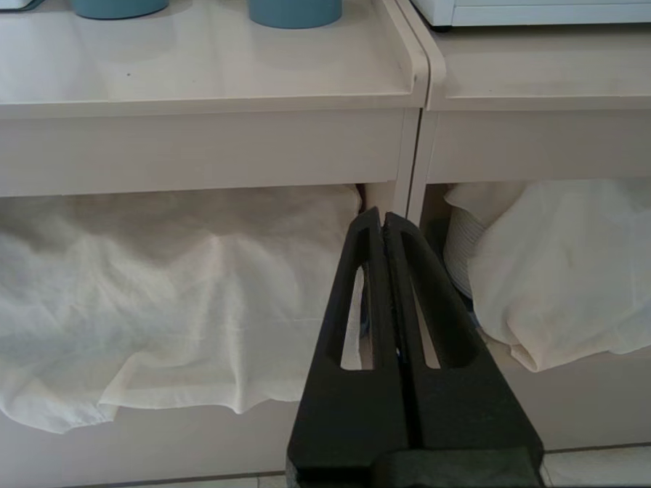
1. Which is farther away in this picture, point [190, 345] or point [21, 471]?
point [21, 471]
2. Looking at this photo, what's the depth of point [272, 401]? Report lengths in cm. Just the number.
80.2
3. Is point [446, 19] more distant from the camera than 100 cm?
No.
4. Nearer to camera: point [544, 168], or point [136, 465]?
point [544, 168]
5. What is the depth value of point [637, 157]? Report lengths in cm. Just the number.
49.4
